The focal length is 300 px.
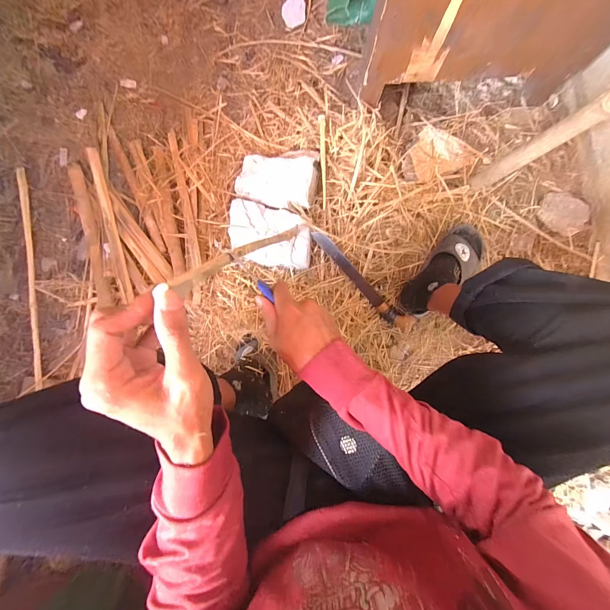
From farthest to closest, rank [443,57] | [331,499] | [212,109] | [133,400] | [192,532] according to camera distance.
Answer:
[212,109]
[443,57]
[331,499]
[192,532]
[133,400]

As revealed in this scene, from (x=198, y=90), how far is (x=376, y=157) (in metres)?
0.56

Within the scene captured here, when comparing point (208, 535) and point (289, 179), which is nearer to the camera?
point (208, 535)

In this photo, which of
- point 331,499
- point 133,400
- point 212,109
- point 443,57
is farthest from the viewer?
point 212,109

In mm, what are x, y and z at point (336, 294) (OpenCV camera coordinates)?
(78, -27, 741)

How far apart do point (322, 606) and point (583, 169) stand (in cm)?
103.3

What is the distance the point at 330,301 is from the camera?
0.74 m

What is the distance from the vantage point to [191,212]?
0.77m

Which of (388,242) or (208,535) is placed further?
(388,242)

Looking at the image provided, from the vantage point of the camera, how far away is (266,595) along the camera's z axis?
0.895ft

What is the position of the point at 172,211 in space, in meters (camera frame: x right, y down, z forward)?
(-0.351, -0.247, 0.786)

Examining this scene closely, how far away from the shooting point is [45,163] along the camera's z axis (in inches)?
33.07

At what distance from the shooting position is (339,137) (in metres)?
0.72

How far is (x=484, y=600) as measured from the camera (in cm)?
20.3

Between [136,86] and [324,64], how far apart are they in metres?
0.55

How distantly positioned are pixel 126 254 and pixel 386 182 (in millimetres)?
686

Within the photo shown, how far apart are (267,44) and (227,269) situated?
0.68 meters

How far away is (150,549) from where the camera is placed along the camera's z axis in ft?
0.90

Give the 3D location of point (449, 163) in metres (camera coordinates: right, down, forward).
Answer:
(0.366, -0.360, 0.752)

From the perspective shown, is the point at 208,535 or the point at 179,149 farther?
the point at 179,149

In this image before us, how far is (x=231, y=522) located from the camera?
0.923 ft

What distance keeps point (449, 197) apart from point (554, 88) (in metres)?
0.43

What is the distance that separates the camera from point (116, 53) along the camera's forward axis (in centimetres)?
87.2
